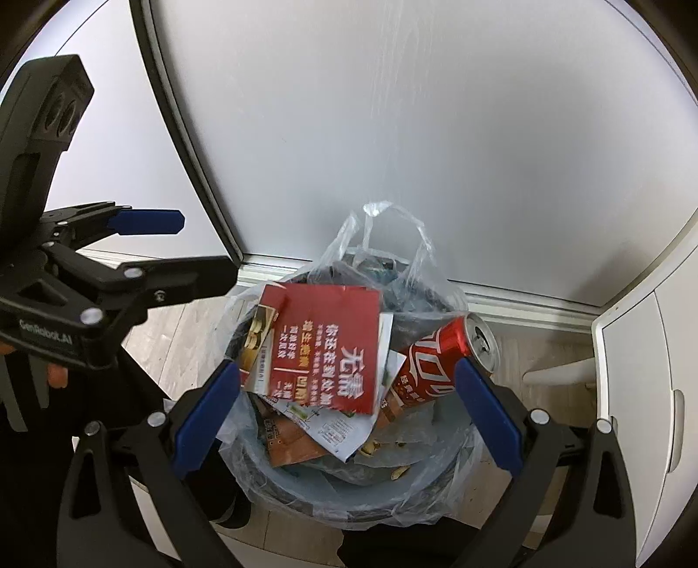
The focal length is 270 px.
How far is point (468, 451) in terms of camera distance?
16.8cm

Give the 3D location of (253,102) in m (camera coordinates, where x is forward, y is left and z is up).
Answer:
(0.242, 0.106, 0.214)

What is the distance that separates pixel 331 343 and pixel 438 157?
239 mm

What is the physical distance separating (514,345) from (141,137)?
840mm

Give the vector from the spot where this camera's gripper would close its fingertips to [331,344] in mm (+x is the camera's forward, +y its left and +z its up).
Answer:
(81, 13, -10)

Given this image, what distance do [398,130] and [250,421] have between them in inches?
12.88

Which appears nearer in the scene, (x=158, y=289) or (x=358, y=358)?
(x=158, y=289)

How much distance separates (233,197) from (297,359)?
31.2 centimetres

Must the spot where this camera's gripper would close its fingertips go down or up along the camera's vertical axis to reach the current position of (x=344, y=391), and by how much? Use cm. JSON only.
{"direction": "down", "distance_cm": 4.4}

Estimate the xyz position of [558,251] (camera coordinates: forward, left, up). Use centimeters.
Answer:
(34.5, -36.1, 6.1)

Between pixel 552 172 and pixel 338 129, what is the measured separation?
0.888 feet

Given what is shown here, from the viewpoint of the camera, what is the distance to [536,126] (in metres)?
0.20

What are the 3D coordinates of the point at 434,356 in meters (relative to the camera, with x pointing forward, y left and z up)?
(0.166, -0.059, -0.046)

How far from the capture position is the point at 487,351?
0.15 meters

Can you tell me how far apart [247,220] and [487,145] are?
1.287ft

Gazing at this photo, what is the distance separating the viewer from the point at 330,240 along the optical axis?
0.45 meters

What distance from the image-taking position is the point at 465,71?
17.5 centimetres

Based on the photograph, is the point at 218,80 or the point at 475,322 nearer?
the point at 475,322

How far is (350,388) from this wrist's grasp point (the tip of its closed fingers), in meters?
0.08

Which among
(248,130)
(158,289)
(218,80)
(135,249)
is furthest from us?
(135,249)

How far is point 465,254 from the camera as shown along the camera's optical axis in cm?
41.0

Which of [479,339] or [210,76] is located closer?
[479,339]

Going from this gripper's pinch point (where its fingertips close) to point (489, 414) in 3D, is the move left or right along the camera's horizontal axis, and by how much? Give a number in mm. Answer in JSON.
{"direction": "right", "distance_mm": 47}

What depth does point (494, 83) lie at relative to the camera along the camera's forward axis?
6.85 inches

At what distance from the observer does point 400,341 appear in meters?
0.22

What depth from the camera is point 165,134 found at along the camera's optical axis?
269 millimetres

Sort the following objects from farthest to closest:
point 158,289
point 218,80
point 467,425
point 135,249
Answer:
point 135,249 > point 218,80 > point 467,425 > point 158,289
